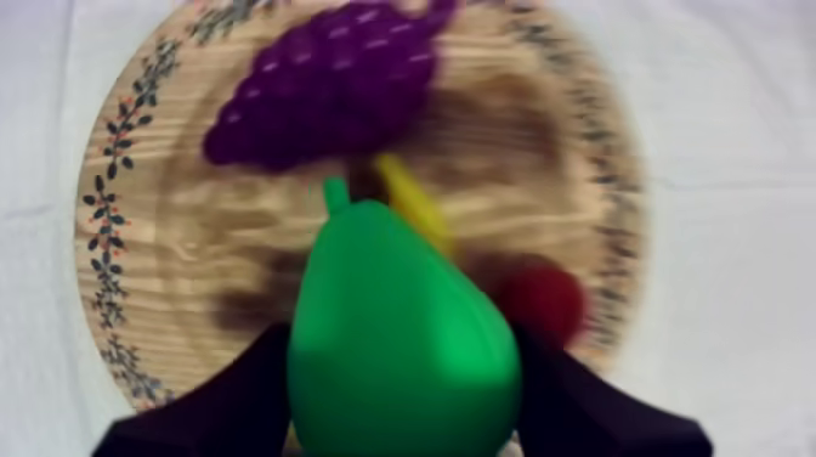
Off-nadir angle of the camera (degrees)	8
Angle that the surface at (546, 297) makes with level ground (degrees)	21
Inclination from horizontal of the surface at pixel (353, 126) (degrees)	32
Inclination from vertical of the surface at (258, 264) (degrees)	88
